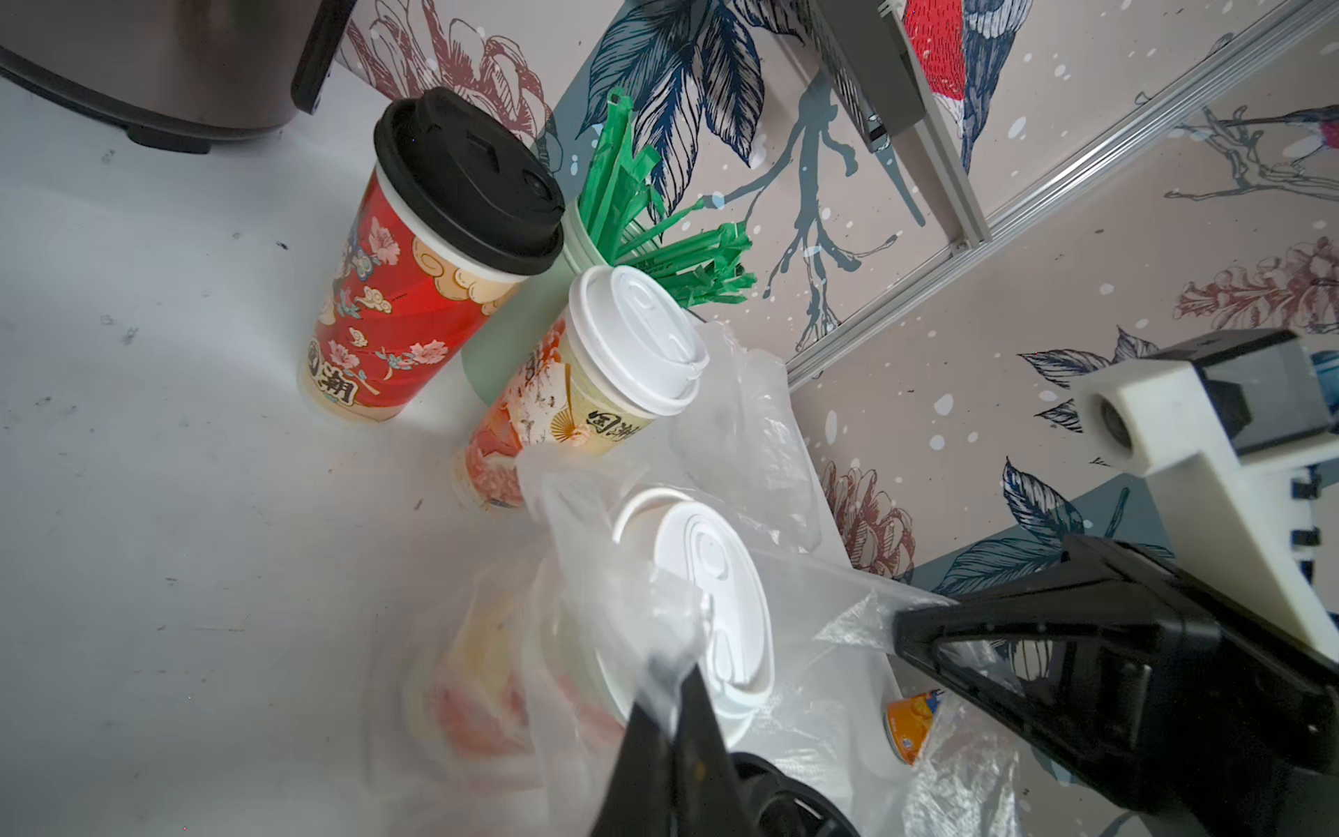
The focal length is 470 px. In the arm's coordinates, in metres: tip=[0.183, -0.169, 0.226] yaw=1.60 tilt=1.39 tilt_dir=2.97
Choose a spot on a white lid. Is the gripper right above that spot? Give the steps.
White lid: pixel (639, 338)
Going straight down, the gripper lands at: (297, 824)
Error right in the image: about 0.012 m
Error up in the image: about 0.155 m
Image right, in the arm's axes = (cos(yaw), sin(yaw)) = (cos(1.60), sin(1.60)) = (-0.029, 1.000)
Image up, in the arm's axes = (-sin(yaw), cos(yaw)) = (-1.000, -0.029)
Move = error right * image right + error up * image up = 0.012 * (-0.029, 1.000) + 0.155 * (-1.000, -0.029) = (-0.155, 0.008) m
Target = tip + move = (0.183, -0.169) + (-0.155, 0.008) = (0.028, -0.161) m
Length of the move = sqrt((-0.155)^2 + 0.008^2) = 0.155 m
Lined up (within 0.02 m)? 0.155 >= 0.02, so no
